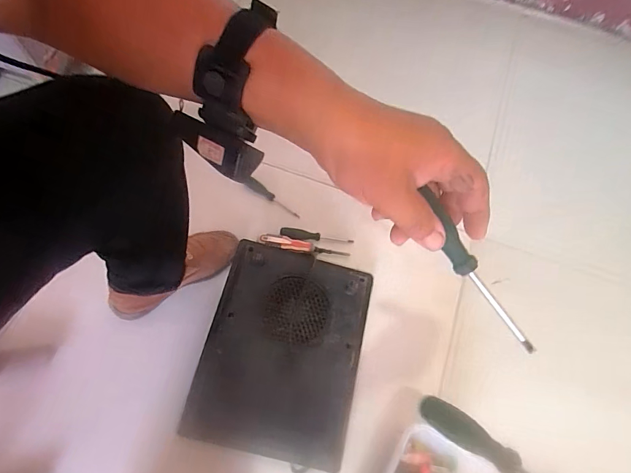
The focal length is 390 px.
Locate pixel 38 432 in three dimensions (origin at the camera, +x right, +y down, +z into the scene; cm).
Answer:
(-45.5, 32.3, 64.3)

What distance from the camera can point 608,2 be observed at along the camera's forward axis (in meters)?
1.075

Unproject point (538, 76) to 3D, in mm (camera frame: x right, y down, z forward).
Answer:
(757, -546, 1333)

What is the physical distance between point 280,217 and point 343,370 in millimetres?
352

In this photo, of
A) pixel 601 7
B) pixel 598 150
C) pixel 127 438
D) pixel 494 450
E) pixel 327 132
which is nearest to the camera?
pixel 327 132

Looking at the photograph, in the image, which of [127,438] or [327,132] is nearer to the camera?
[327,132]

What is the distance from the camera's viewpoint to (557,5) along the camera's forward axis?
3.697 ft

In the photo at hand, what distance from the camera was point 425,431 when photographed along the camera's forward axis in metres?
0.626

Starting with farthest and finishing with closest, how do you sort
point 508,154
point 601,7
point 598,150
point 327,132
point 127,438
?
point 508,154, point 598,150, point 601,7, point 127,438, point 327,132

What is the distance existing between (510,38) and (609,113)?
1.435ft

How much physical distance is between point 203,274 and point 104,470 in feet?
1.156

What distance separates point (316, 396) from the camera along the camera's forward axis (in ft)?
2.149

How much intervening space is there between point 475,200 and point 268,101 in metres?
0.161

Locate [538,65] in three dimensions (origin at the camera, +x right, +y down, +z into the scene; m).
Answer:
(0.742, -0.571, 1.306)

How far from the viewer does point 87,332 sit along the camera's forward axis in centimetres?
71.7

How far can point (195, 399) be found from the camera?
639mm

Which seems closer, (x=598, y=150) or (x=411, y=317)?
(x=411, y=317)

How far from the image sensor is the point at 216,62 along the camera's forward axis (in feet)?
0.831

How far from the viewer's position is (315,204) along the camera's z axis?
927mm

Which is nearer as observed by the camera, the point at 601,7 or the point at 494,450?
the point at 494,450

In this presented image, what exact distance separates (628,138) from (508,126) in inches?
14.92

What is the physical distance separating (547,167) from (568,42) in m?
0.483

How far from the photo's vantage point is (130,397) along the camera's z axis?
68.7 centimetres
